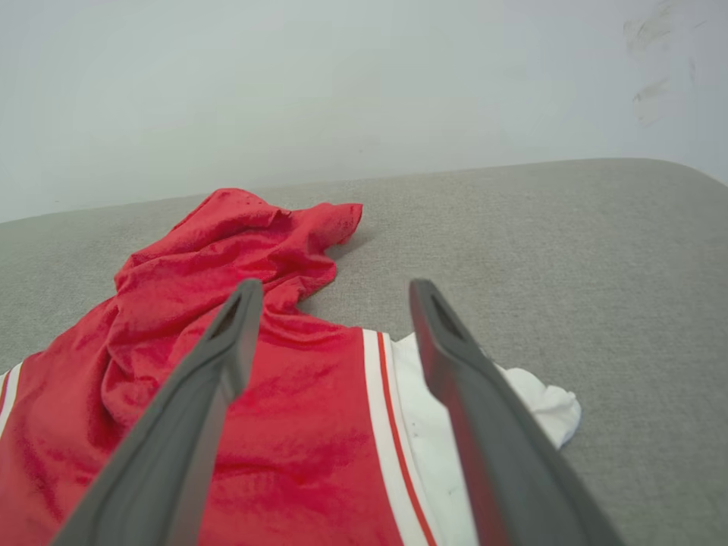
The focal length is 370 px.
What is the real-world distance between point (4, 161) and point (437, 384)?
1.026m

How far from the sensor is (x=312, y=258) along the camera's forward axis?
29.8 cm

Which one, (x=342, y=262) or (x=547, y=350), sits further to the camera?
(x=342, y=262)

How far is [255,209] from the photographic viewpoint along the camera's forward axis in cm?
29.2

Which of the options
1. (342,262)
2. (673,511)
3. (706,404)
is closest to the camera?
(673,511)

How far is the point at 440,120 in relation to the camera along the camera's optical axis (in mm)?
603

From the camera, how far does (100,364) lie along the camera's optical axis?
0.241m

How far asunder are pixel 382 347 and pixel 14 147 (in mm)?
900

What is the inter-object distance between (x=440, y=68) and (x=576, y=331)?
1.501 feet

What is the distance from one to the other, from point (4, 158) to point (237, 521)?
94.0 cm

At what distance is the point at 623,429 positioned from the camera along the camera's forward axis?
20.9 centimetres

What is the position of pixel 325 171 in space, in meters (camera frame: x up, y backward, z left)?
(0.185, -0.668, 0.070)

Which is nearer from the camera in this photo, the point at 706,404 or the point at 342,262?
the point at 706,404

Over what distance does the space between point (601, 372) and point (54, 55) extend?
0.857 meters

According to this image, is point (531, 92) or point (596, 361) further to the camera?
point (531, 92)

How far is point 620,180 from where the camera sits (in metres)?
0.411

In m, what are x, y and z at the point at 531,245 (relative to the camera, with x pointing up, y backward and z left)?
(0.024, -0.327, -0.143)

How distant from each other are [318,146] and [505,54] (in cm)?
31.3

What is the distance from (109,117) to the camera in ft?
2.049

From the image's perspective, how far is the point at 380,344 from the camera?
24.4 cm

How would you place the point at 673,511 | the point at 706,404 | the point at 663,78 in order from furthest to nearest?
the point at 663,78, the point at 706,404, the point at 673,511

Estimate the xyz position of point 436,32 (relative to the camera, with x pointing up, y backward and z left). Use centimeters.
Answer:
(34.4, -52.7, -10.3)

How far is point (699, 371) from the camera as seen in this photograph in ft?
0.755
